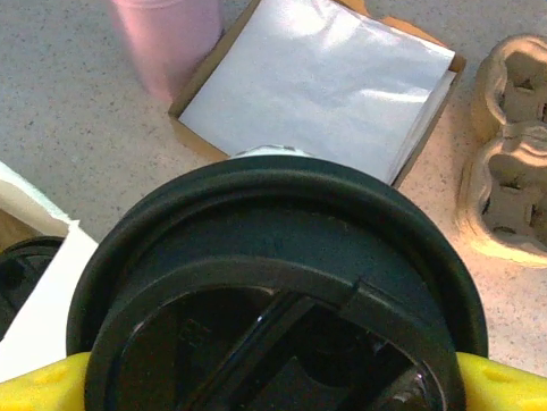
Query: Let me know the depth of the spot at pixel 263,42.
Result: 45.7 cm
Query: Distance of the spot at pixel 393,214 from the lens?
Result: 8.2 cm
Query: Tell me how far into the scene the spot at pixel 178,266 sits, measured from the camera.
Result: 7.0 cm
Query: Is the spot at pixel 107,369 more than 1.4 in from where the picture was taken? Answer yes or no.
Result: yes
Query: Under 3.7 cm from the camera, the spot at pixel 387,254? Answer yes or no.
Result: no
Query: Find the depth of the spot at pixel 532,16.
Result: 52.7 cm
